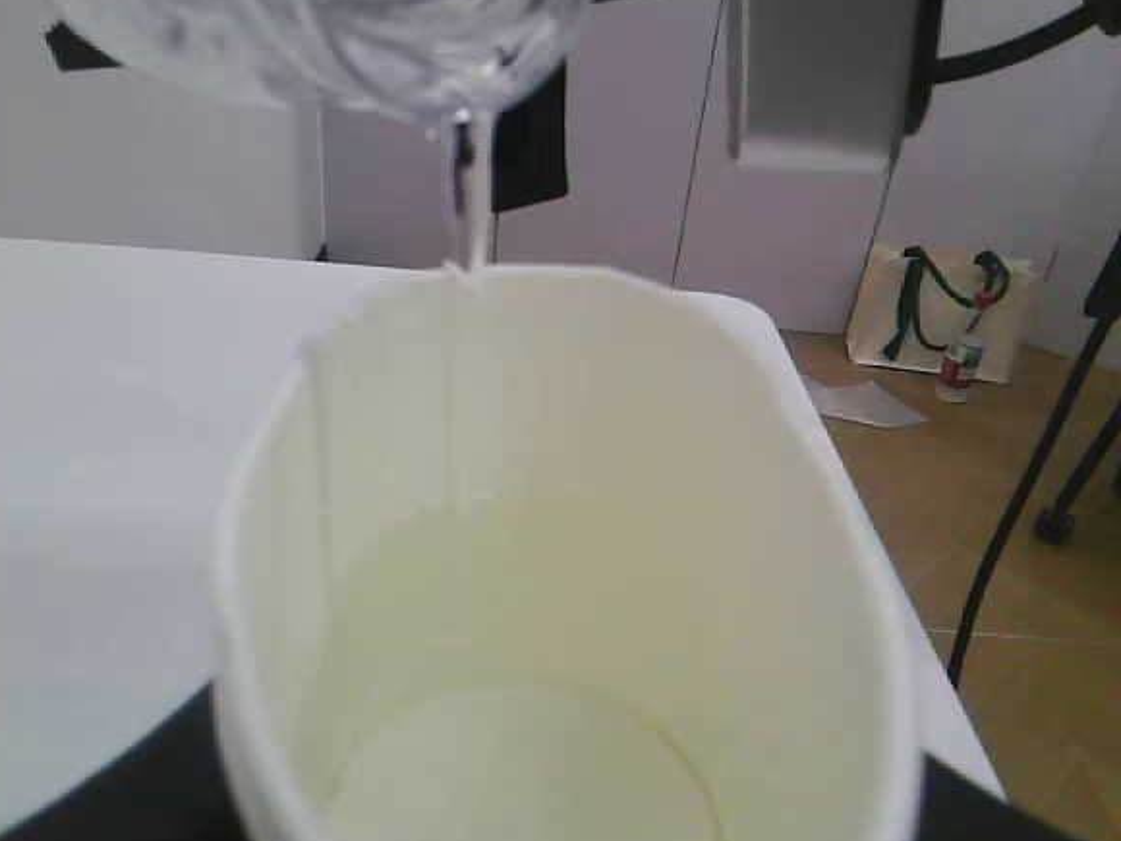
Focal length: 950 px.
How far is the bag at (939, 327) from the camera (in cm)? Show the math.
True span ≈ 24.8 cm
Opposite edges: (933, 371), (949, 255)
Apparent span = sqrt((949 - 933)^2 + (371 - 255)^2) = 117 px
Distance from the camera = focal length * true span / apparent span = 950 * 24.8 / 117 = 201.4 cm
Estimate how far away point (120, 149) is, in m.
1.039
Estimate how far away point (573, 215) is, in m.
1.926
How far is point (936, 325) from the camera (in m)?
2.027
